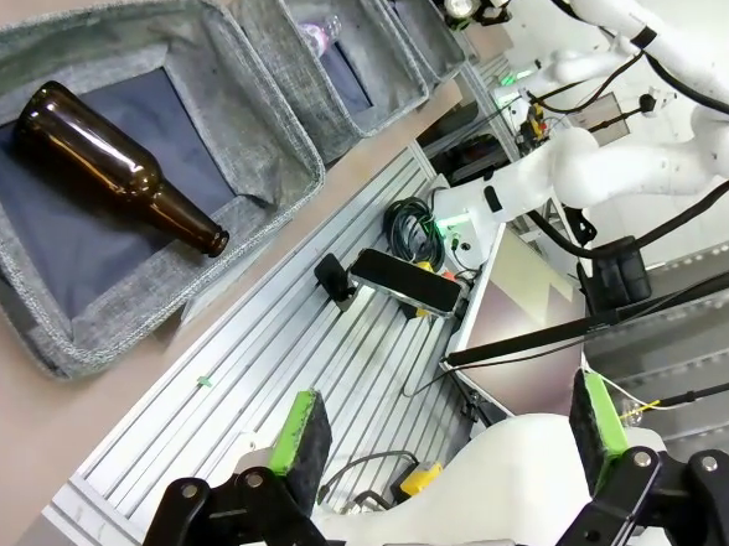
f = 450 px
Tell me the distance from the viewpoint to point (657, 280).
~327.6 cm
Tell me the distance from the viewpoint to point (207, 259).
~36.5 cm
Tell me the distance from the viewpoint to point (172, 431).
~43.7 cm
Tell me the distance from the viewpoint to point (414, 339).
~82.5 cm
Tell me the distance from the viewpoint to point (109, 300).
~29.2 cm
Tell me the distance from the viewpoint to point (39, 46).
~23.3 cm
